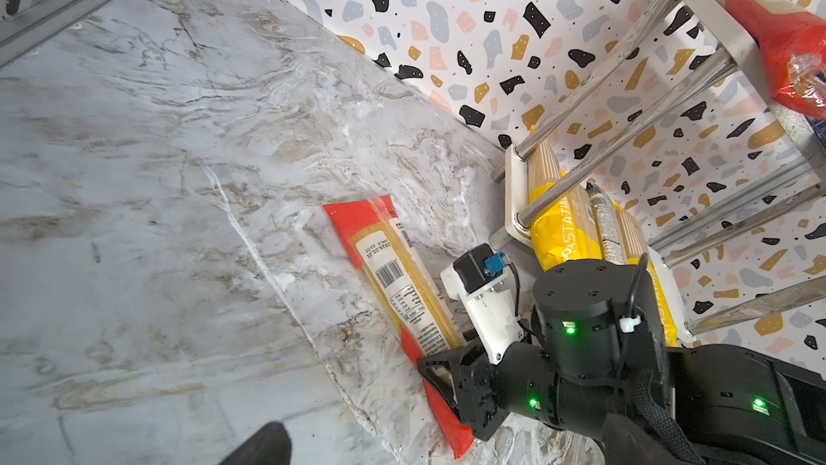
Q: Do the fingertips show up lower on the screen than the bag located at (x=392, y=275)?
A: Yes.
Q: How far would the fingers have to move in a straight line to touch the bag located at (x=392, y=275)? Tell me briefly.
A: Close to 0.274 meters.
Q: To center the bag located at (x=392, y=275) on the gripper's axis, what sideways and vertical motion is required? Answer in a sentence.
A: Go 0.058 meters left and 0.089 meters down.
